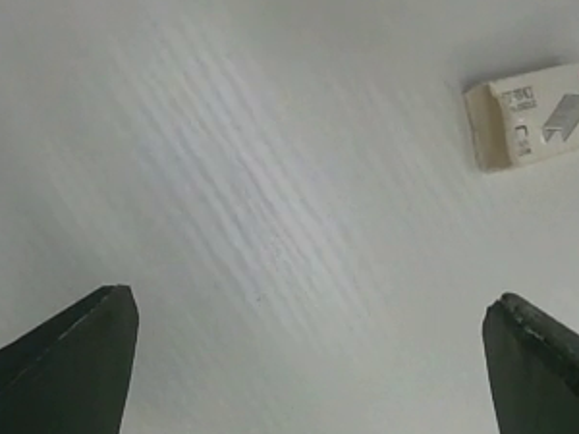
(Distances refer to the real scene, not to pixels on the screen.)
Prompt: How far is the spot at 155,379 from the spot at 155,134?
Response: 6.9 centimeters

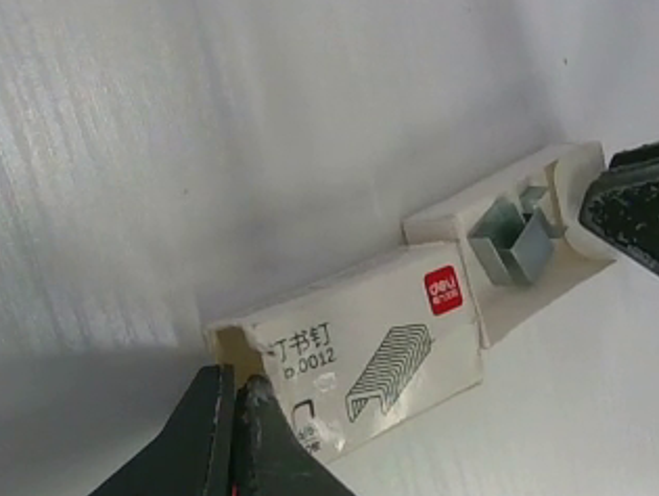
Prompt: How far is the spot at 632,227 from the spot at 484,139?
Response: 3.7 centimeters

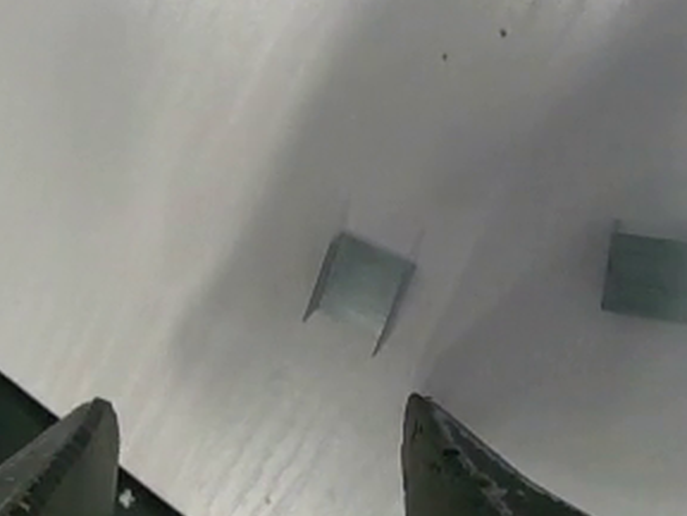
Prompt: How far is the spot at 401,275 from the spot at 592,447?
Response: 3.9 centimeters

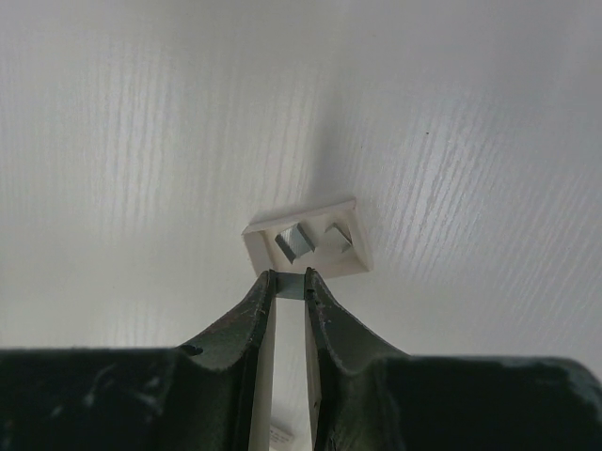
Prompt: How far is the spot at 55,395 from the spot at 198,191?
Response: 14.8 centimeters

